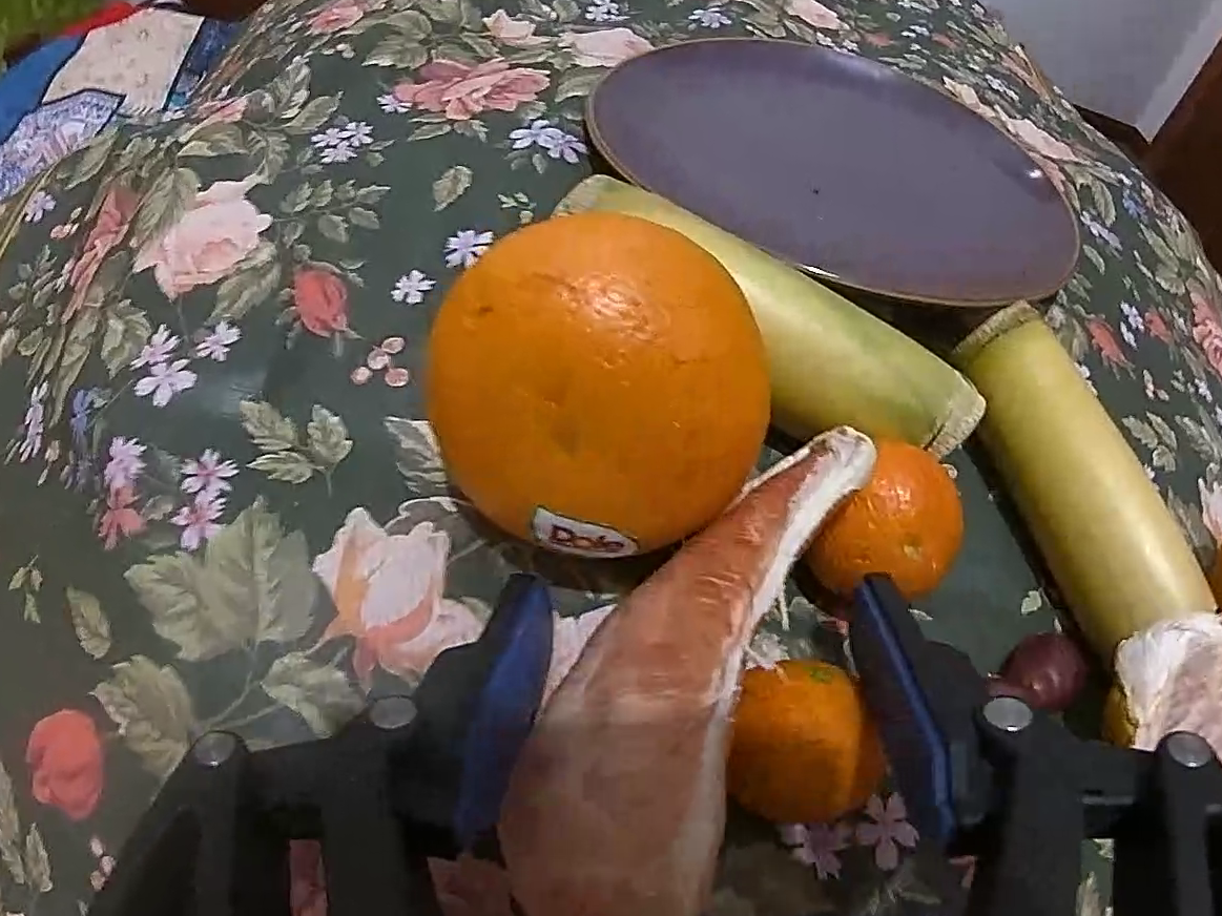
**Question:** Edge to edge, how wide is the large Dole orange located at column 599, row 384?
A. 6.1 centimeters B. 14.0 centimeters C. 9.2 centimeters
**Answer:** A.

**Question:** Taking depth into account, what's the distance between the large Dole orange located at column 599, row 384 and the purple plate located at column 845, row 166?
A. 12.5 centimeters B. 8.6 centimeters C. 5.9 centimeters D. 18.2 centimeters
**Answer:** D.

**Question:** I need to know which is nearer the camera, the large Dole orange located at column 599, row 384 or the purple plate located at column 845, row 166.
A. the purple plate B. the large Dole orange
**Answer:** B.

